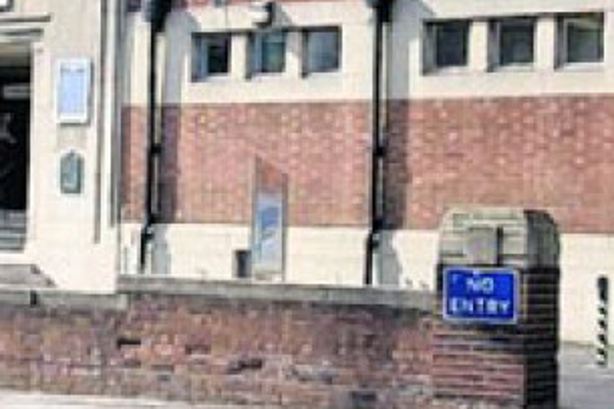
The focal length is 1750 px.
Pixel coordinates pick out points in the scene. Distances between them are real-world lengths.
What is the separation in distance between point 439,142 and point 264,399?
38.3 feet

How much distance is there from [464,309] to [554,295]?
0.96 m

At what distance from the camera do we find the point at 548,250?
658 inches

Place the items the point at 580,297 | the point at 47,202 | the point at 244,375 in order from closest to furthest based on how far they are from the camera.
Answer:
the point at 244,375
the point at 580,297
the point at 47,202

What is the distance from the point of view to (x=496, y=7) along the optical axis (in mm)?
28302

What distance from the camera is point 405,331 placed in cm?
1708

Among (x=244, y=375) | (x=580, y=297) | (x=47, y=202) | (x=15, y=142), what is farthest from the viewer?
(x=15, y=142)

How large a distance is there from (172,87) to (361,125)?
4.21 meters

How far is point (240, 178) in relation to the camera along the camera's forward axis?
102ft

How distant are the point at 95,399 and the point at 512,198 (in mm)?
10959

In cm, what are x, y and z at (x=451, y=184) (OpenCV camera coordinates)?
(234, -33, 2869)

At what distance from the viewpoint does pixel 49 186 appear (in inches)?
1316

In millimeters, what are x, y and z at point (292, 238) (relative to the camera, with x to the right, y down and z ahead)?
(-248, 592, 30453)

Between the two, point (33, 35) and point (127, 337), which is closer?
point (127, 337)

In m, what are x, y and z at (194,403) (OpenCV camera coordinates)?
(-1.18, 2.09, 18.38)

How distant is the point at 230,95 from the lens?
31.3 m

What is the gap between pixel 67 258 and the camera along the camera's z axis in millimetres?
33045

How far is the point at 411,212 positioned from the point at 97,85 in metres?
7.17

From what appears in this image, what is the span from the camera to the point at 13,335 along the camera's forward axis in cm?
1985

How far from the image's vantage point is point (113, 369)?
62.4 feet

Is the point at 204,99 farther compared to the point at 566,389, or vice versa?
the point at 204,99

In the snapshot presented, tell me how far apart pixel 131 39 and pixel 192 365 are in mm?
15148
